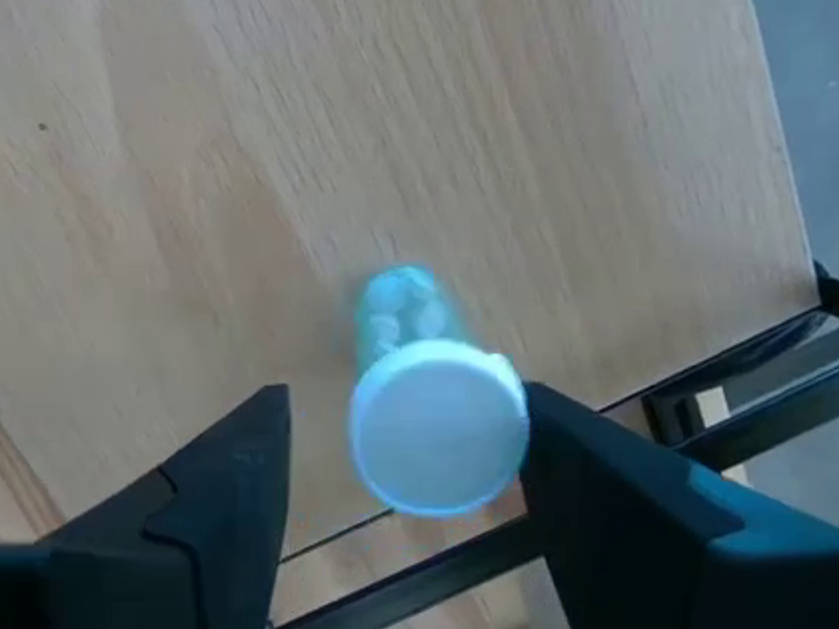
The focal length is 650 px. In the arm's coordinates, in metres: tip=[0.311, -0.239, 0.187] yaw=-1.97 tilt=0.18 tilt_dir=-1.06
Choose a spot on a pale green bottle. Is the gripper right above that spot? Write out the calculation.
Pale green bottle: pixel (428, 402)
Going straight down, the gripper lands at: (413, 407)
Offset right in the picture ≈ -0.001 m
Offset up in the picture ≈ 0.008 m
Picture right, in the arm's axes = (cos(yaw), sin(yaw)) = (cos(-1.97), sin(-1.97)) = (-0.389, -0.921)
Picture up, in the arm's axes = (-sin(yaw), cos(yaw)) = (0.921, -0.389)
Move = offset right × picture right + offset up × picture up = -0.001 × (-0.389, -0.921) + 0.008 × (0.921, -0.389) = (0.008, -0.002) m
New position = tip + move = (0.311, -0.239) + (0.008, -0.002) = (0.319, -0.241) m
Distance to move = √(0.008² + (-0.002)²) = 0.008 m
Lined up (within 0.02 m)? 0.008 < 0.02, so yes
